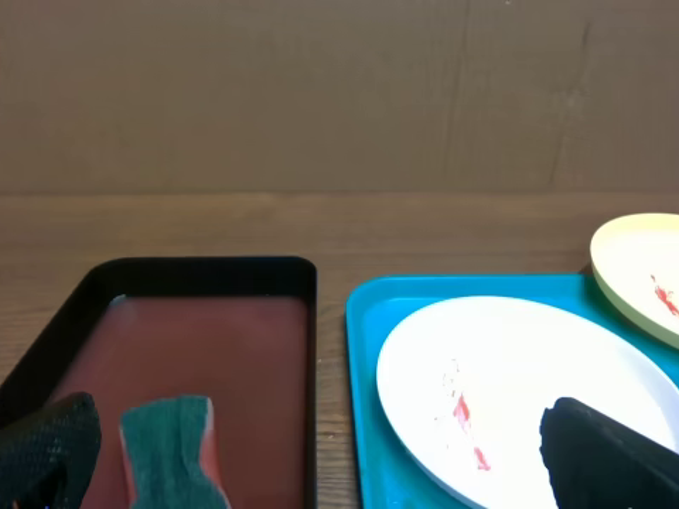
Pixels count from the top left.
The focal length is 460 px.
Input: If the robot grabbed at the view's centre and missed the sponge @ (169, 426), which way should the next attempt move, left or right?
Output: left
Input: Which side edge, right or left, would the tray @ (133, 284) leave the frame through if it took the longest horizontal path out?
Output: right
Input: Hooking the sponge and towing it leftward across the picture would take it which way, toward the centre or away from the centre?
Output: away from the centre
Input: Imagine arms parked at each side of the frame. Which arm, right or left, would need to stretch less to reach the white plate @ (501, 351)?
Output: right
